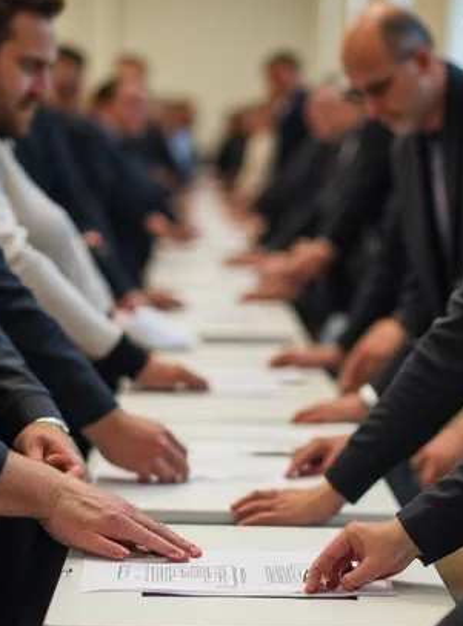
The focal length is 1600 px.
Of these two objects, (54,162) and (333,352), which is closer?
(333,352)

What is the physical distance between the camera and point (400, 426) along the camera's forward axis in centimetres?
244

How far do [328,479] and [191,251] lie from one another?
6.91m

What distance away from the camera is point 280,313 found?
5.59 meters

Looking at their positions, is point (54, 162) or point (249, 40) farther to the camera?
point (249, 40)

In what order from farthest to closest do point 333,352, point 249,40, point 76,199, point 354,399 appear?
point 249,40 > point 76,199 > point 333,352 > point 354,399

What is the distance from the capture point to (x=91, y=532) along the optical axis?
7.09 feet

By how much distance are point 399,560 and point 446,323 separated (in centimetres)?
45

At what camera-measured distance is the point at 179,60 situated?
22052mm

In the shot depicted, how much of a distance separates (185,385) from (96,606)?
5.99 ft

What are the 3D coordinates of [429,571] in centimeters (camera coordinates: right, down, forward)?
(27, 35, 216)

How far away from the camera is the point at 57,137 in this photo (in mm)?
6351

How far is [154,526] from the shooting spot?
221 cm

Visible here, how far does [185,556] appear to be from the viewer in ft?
7.16

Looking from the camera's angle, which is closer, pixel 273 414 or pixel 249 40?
pixel 273 414

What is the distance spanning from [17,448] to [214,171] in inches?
743

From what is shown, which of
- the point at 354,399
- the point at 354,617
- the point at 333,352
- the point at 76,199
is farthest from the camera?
the point at 76,199

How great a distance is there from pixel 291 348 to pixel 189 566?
7.62 ft

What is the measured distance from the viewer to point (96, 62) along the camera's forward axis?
2175cm

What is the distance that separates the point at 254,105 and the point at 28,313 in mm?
17085

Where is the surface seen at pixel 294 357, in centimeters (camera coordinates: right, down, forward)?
(17, 12, 420)

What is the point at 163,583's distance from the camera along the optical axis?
2.04 m

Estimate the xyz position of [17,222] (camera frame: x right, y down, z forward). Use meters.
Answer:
(-0.51, -0.22, 3.83)
